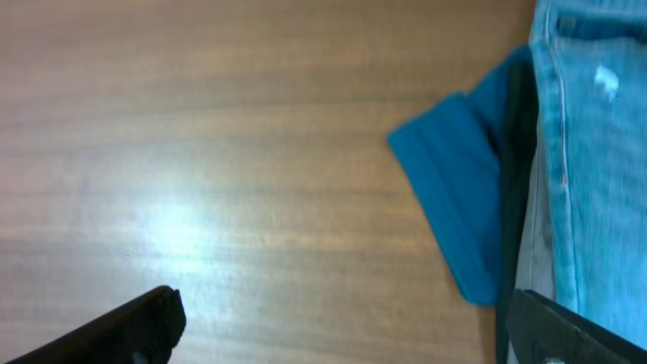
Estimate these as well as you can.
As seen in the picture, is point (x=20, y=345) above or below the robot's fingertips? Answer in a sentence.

Point (x=20, y=345) appears below the robot's fingertips in the picture.

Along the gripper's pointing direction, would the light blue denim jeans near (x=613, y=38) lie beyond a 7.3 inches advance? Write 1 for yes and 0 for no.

1

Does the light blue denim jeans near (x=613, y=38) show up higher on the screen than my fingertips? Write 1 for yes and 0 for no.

1.

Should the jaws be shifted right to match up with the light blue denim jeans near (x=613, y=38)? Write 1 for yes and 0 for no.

1

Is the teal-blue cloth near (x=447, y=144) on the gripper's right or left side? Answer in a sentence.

The lateral correction needed for the teal-blue cloth near (x=447, y=144) is to the right.

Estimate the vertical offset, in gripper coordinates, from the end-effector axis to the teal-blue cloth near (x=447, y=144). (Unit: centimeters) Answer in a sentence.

For the arm to point straight at the teal-blue cloth near (x=447, y=144), its up/down shift in gripper coordinates is 3.4 centimeters down.

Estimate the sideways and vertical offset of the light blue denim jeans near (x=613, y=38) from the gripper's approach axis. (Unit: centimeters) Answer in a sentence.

The sideways and vertical offset from the gripper's axis to the light blue denim jeans near (x=613, y=38) is 23.5 centimeters right and 5.3 centimeters up.

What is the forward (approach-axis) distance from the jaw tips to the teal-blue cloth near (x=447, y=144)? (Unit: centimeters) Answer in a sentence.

Only counting the approach direction, the teal-blue cloth near (x=447, y=144) is forward of the fingertip plane by 22.7 centimeters.

